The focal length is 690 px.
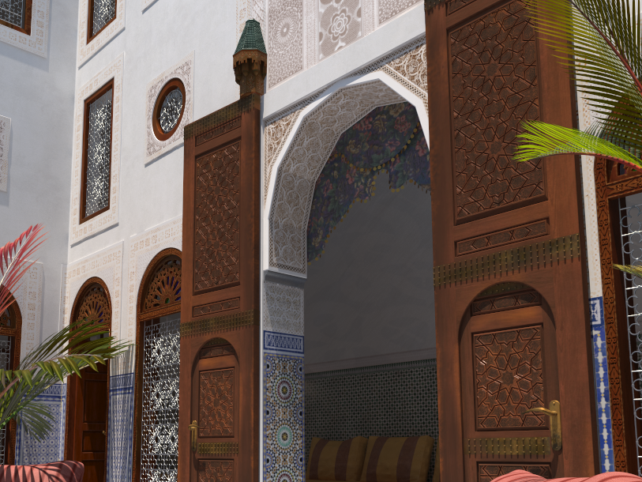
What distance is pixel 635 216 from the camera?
4.54 m

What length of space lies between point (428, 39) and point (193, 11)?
2.05 m

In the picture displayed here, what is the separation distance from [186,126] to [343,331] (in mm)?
2776

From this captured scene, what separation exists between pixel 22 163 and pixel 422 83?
337 centimetres

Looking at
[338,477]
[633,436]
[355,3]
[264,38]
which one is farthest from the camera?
[338,477]

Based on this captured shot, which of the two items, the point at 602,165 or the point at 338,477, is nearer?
the point at 602,165

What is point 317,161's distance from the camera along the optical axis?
144 inches

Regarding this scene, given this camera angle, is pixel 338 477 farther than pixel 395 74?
Yes

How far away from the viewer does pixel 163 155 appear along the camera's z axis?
174 inches

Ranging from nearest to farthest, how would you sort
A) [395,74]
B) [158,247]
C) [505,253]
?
[505,253]
[395,74]
[158,247]

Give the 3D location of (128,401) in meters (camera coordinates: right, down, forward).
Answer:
(-1.20, 0.99, 4.20)

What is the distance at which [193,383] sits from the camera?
3573mm

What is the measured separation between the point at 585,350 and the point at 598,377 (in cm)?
10

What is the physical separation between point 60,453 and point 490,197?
3.72 meters

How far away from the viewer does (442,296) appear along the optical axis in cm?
257

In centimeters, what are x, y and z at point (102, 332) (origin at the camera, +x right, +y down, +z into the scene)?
(-98, 41, 307)

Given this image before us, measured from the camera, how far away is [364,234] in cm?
626

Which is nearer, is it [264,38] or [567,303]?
[567,303]

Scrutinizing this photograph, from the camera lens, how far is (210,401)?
11.4 ft

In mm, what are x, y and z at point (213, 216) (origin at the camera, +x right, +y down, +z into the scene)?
(-569, -127, 3728)

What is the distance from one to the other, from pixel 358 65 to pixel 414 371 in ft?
9.82

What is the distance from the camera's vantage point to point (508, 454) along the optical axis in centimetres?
225

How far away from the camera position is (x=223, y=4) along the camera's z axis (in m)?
4.21
